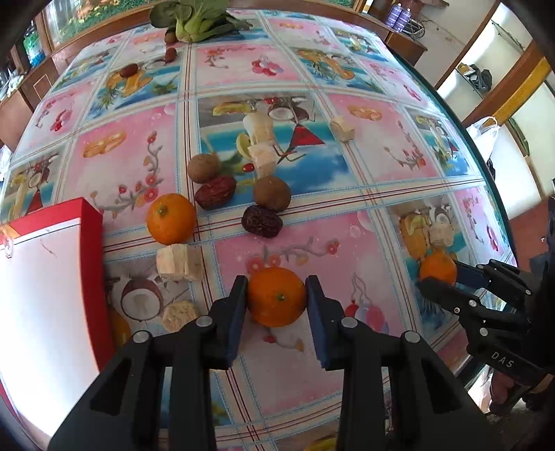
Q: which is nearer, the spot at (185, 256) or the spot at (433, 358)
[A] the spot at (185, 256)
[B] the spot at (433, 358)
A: [B] the spot at (433, 358)
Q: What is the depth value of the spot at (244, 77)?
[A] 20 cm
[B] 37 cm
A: [A] 20 cm
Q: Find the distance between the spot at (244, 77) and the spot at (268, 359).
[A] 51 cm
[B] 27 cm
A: [B] 27 cm
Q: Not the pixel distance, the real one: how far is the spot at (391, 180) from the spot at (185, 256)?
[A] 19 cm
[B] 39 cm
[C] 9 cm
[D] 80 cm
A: [A] 19 cm
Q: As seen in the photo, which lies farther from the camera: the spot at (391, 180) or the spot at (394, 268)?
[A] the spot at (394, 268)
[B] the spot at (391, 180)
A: [B] the spot at (391, 180)
